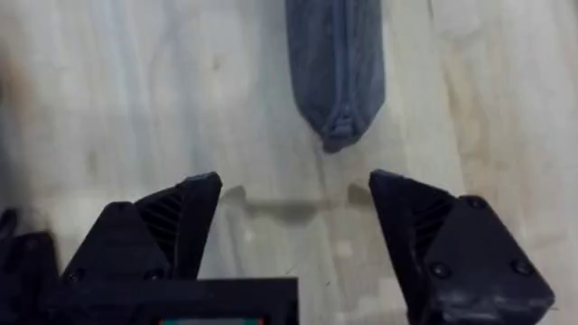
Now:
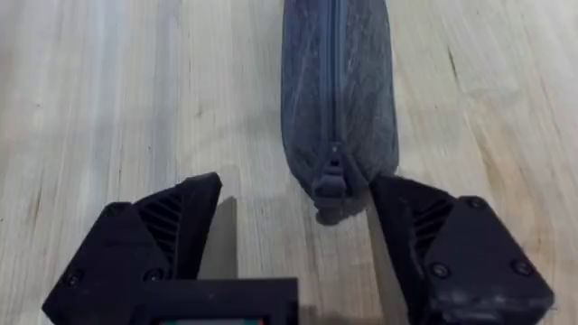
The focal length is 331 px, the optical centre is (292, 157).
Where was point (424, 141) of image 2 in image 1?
[405, 78]
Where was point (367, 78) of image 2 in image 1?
[367, 45]
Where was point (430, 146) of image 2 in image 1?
[409, 83]
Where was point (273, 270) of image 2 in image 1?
[295, 189]
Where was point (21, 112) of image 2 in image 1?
[48, 77]
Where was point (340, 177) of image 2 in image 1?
[349, 125]
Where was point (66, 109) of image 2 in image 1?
[90, 71]
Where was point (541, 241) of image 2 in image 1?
[485, 149]
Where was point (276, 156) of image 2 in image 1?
[287, 101]
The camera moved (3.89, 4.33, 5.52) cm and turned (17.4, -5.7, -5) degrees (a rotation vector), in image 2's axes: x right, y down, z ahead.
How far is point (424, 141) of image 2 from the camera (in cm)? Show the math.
Same point in image 1: (405, 78)
Lens distortion: small
With the camera's turn undone = (405, 78) rotated by (-17.4, 5.7, 5) degrees = (443, 191)
Shift in y = 191 - 141 = 50 px
Pixels from centre = 191 - 157 = 34 px
Depth = (focal length * move down - pixels from centre * move ahead) / shift = (331 * 4.33 - 34 * 5.52) / 50 = (1433.23 - 187.68) / 50 = 1245.55 / 50 = 24.9 cm
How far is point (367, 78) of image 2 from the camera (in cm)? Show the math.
Same point in image 1: (367, 45)
Lens distortion: small
With the camera's turn undone = (367, 45) rotated by (-17.4, 5.7, 5) degrees = (403, 156)
Shift in y = 156 - 78 = 78 px
Pixels from centre = 156 - 157 = -1 px
Depth = (focal length * move down - pixels from centre * move ahead) / shift = (331 * 4.33 - (-1) * 5.52) / 78 = (1433.23 - (-5.52)) / 78 = 1438.75 / 78 = 18.4 cm
